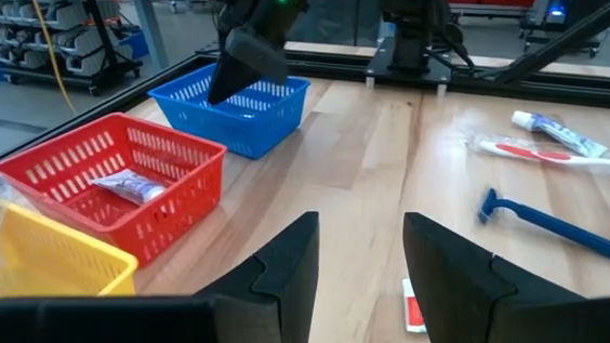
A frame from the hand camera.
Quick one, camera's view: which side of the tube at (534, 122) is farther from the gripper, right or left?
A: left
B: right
B: right
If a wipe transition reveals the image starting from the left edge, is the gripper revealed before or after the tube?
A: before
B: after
A: before
